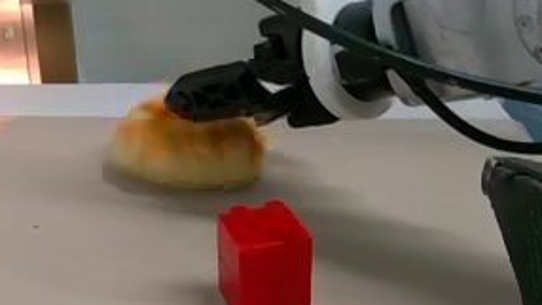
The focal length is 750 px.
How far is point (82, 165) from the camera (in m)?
0.461
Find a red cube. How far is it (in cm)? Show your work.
Position in the image: (266, 262)
Opposite edges: (219, 266), (312, 262)
Size in pixels = √((312 - 219)² + (266 - 262)²) = 93 px
True size ≈ 3.7 cm
Depth = focal length × true size / size in pixels = 750 × 3.7 / 93 = 29.8 cm
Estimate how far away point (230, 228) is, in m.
0.300
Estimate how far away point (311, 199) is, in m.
0.401
